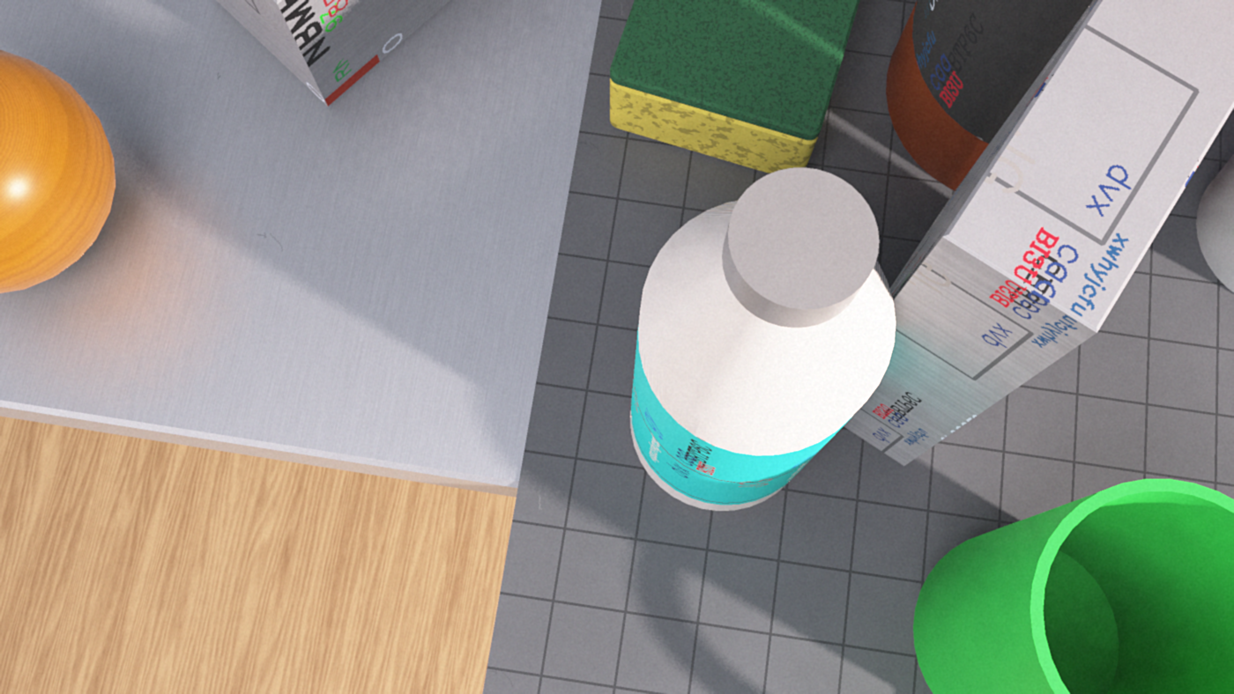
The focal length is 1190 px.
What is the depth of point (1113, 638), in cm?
38.5
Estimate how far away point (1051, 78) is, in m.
0.259
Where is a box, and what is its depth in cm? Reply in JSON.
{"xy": [1052, 215], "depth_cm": 25.0}
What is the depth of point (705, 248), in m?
0.267
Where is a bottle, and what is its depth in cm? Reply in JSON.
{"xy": [759, 338], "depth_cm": 25.4}
